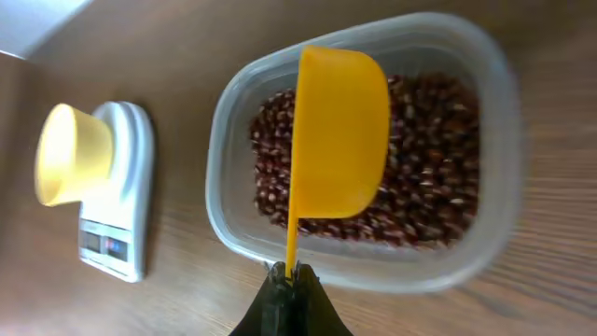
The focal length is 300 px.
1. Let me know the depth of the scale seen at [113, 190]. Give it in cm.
around 35.8cm
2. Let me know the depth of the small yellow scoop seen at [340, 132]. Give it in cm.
around 9.6cm
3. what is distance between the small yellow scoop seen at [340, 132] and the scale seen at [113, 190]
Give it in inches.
around 13.9in
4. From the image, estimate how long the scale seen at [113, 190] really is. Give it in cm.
around 21.8cm
